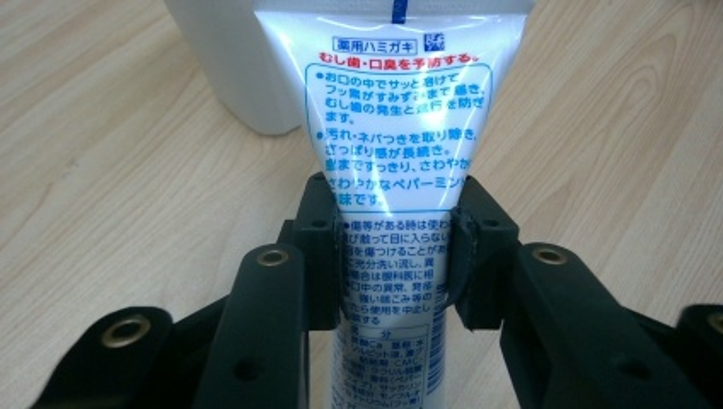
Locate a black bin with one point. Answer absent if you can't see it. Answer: absent
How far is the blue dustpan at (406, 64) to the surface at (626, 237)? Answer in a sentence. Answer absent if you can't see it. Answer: absent
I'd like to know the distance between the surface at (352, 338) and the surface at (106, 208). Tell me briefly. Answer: Close to 0.182 metres.
